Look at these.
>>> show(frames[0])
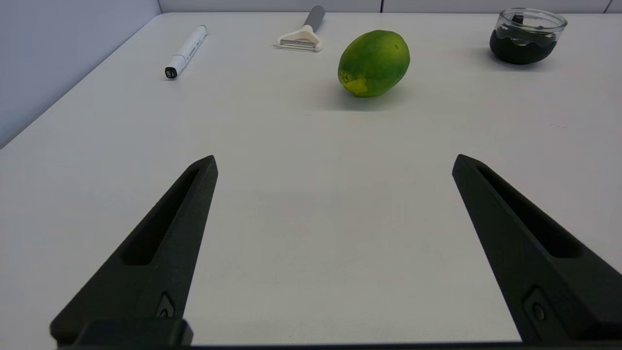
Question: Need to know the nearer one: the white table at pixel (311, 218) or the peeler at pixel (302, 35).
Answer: white table

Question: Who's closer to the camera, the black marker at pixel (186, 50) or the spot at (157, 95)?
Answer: spot at (157, 95)

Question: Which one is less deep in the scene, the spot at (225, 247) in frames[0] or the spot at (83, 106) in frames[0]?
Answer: spot at (225, 247) in frames[0]

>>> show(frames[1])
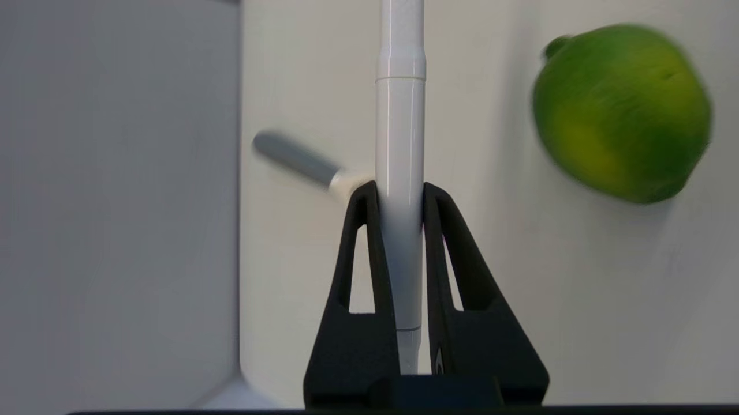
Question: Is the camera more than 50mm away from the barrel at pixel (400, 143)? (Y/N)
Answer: Y

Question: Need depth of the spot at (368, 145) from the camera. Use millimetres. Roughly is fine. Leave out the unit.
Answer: 290

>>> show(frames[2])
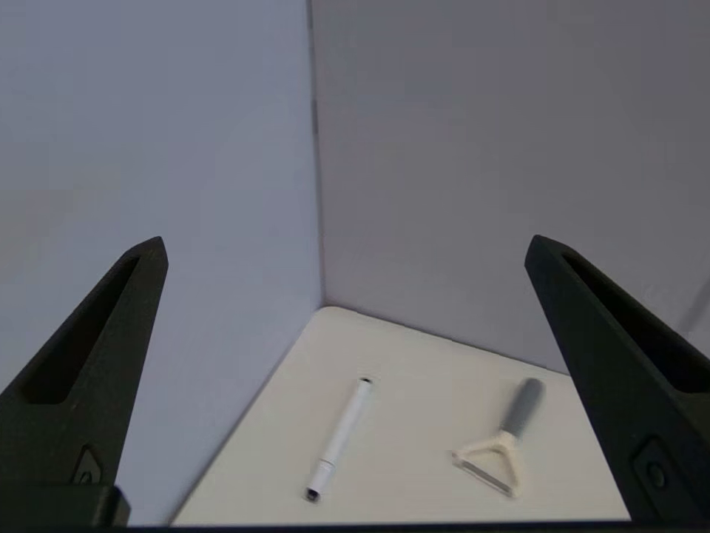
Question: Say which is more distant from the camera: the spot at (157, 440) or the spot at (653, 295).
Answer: spot at (653, 295)

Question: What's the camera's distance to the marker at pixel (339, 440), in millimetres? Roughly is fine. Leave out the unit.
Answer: 522

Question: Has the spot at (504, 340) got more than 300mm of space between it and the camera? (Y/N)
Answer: Y

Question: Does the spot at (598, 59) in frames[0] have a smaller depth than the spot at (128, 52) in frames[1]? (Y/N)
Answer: N

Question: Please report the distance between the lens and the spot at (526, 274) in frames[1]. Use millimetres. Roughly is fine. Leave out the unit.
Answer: 250

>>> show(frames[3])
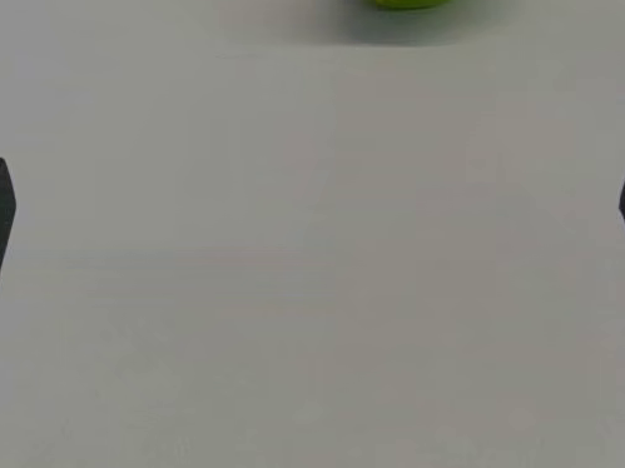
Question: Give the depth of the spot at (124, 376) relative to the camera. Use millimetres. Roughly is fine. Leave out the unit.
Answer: 209

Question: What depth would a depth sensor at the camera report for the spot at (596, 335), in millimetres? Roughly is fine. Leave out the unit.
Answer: 222

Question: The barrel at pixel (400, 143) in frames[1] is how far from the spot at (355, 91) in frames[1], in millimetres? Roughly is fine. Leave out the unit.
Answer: 184

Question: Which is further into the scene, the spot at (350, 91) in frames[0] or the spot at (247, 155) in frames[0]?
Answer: spot at (350, 91) in frames[0]

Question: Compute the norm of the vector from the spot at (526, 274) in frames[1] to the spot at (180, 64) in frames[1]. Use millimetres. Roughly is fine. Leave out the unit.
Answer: 311

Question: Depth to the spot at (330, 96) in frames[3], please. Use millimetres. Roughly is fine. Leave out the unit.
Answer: 301

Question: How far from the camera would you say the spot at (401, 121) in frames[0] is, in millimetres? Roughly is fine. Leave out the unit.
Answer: 313

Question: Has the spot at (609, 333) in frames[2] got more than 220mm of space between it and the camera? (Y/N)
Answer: N

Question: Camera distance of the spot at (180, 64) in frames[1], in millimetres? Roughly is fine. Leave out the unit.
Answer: 301

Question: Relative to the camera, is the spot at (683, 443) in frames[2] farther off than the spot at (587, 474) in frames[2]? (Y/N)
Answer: N

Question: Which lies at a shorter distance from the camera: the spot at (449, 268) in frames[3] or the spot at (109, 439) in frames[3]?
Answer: spot at (109, 439) in frames[3]

